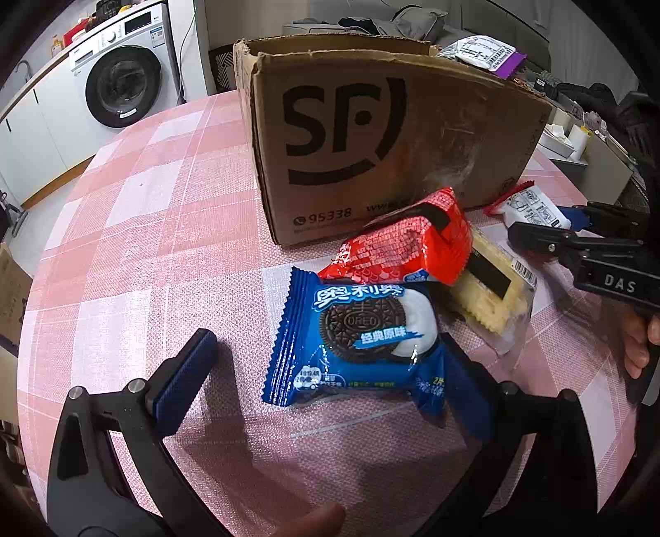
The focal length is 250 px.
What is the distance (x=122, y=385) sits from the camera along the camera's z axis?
11.8 centimetres

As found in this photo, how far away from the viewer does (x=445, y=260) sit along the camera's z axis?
0.109 metres

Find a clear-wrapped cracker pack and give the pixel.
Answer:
(491, 293)

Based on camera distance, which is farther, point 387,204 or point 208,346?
point 387,204

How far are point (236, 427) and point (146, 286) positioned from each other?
0.429 feet

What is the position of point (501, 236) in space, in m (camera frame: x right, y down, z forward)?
(0.156, -0.021, 0.183)

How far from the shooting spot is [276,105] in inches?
3.65

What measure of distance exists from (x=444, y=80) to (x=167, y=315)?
0.224m

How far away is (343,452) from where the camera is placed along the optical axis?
0.103m

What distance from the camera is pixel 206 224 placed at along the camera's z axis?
7.88 inches

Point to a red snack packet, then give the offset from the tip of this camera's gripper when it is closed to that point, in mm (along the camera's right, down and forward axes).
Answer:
(404, 244), offset (38, -42, -16)

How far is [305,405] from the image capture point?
0.388ft

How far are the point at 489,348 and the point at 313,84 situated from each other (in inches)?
7.02

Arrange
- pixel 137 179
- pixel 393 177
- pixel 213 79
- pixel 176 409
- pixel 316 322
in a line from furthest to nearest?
1. pixel 213 79
2. pixel 137 179
3. pixel 393 177
4. pixel 316 322
5. pixel 176 409

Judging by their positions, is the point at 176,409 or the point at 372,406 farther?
the point at 372,406

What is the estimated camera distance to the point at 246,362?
13.3cm

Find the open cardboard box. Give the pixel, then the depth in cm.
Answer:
(371, 136), 11.8 cm

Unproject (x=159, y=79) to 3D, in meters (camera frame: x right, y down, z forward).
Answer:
(-1.153, -1.266, 1.155)

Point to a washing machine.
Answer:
(124, 79)

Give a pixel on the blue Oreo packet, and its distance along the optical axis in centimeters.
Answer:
(355, 343), 10.2 centimeters

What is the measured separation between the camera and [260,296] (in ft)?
0.525

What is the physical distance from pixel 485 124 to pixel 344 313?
14.5cm

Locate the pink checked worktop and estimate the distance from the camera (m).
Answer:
[144,248], 0.188 m
